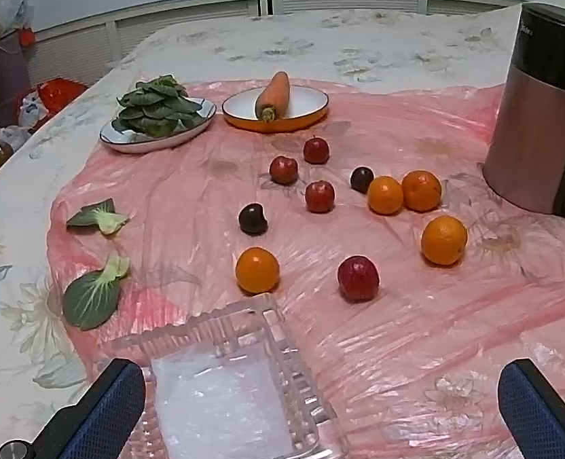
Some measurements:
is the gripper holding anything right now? no, there's nothing between its fingers.
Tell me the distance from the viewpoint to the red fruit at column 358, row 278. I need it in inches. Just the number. 12.6
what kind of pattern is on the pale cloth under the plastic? a leafy floral print
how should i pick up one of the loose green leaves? gently, by the thick pale stem
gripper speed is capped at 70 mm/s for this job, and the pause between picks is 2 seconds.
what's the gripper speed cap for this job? it's capped at 70 mm/s.
